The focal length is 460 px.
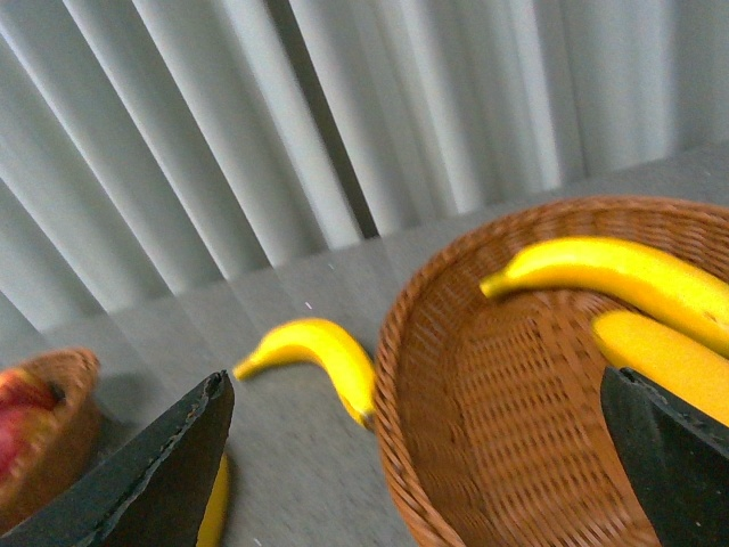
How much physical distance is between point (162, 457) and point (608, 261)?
1.090ft

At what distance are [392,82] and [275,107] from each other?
0.15 m

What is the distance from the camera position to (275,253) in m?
0.67

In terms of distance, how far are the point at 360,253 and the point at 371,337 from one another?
196 millimetres

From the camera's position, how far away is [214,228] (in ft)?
2.20

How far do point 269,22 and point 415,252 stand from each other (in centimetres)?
31.3

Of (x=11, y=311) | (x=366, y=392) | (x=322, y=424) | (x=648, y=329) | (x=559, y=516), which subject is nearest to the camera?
(x=559, y=516)

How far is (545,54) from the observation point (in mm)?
507

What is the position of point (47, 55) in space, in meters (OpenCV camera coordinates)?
(-0.400, -0.281, 0.564)

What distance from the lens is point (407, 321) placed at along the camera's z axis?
338 millimetres

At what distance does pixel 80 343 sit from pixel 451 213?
59.1cm

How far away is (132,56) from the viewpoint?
55.8 cm

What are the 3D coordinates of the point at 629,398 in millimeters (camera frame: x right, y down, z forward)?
(52, 24, 89)

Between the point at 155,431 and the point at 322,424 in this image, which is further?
the point at 322,424

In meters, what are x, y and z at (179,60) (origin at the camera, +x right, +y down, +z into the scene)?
(-0.224, -0.262, 0.540)

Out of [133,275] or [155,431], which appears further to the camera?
[133,275]

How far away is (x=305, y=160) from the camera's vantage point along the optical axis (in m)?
0.60

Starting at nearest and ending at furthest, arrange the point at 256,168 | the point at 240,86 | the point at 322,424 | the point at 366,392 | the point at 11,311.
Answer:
the point at 366,392 < the point at 322,424 < the point at 240,86 < the point at 256,168 < the point at 11,311

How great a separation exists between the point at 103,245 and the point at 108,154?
6.38 inches

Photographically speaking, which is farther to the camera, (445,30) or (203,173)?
(203,173)

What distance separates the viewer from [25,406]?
46.1cm

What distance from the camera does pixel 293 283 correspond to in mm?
600

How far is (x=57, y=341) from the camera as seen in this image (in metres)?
0.74
